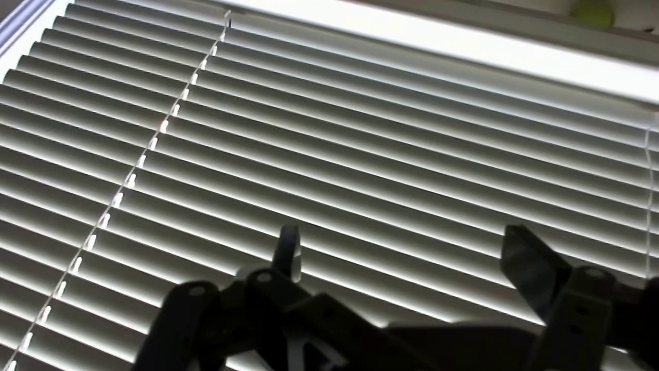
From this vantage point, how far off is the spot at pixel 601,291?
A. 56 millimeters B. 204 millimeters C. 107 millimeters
C.

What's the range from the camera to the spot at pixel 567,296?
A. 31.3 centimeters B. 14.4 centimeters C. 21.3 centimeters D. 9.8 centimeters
D.

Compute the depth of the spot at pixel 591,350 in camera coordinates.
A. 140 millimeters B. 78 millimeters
B.

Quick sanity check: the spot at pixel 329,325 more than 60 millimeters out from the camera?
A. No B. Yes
B.

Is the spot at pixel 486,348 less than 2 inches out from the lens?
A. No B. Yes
A.

